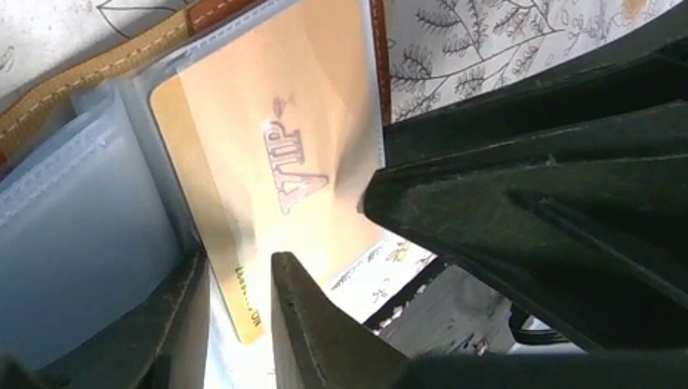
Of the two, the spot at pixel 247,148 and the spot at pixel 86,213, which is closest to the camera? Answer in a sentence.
Looking at the spot at pixel 247,148 and the spot at pixel 86,213, the camera sits closer to the spot at pixel 86,213.
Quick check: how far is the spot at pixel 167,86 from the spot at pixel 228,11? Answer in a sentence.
The spot at pixel 167,86 and the spot at pixel 228,11 are 0.9 inches apart.
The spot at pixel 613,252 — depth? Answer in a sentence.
Along the camera's viewing axis, the spot at pixel 613,252 is 6.0 inches out.
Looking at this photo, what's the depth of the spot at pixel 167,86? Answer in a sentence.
The distance from the camera to the spot at pixel 167,86 is 4.5 inches.
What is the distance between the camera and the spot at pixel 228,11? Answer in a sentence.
The picture puts the spot at pixel 228,11 at a depth of 4.9 inches.
